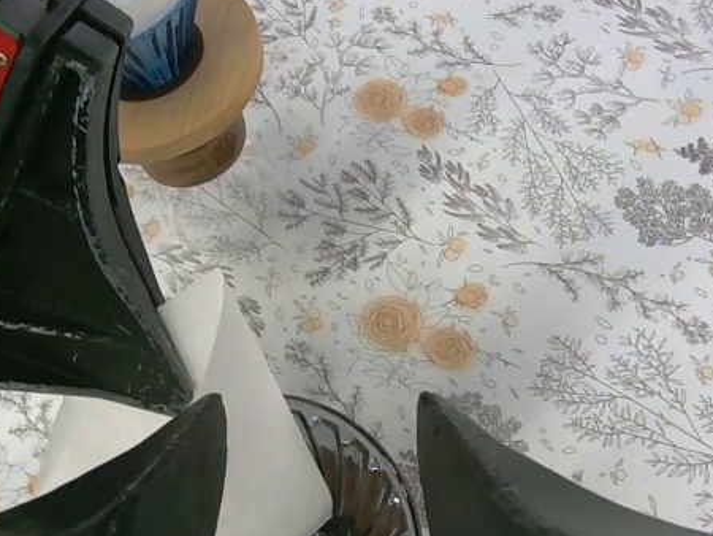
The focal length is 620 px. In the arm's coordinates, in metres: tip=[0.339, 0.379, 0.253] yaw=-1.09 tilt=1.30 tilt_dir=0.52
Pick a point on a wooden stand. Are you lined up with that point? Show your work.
Wooden stand: pixel (183, 135)
Where the gripper would land if lowered straight down: (357, 480)
Error right in the picture ≈ -0.081 m
Error up in the picture ≈ 0.170 m
Picture right, in the arm's axes = (cos(yaw), sin(yaw)) = (cos(-1.09), sin(-1.09)) = (0.462, -0.887)
Picture up, in the arm's axes = (-sin(yaw), cos(yaw)) = (0.887, 0.462)
Move = error right × picture right + error up × picture up = -0.081 × (0.462, -0.887) + 0.170 × (0.887, 0.462) = (0.113, 0.150) m
Target = tip + move = (0.339, 0.379) + (0.113, 0.150) = (0.452, 0.529) m
Length of the move = √(0.113² + 0.150²) = 0.188 m
Lined up (within 0.02 m)? 0.188 ≥ 0.02, so no
